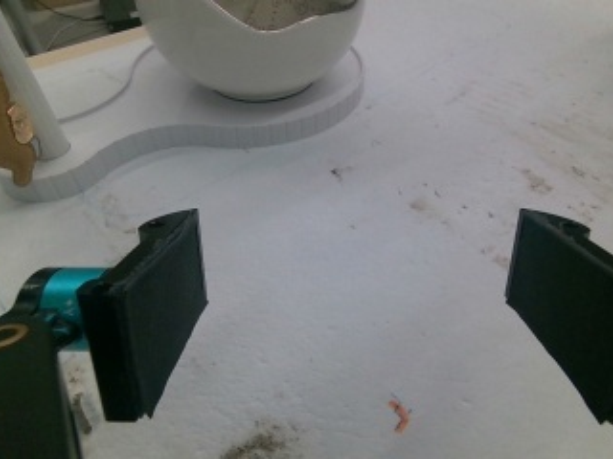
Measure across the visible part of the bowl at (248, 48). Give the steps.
Actual size: about 10.8 cm
Opposite edges: (159, 50), (345, 50)
Size in pixels = 345 - 159 = 186 px
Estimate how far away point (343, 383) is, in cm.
15.6
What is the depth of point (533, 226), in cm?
9.8
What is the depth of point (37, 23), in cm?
185.1
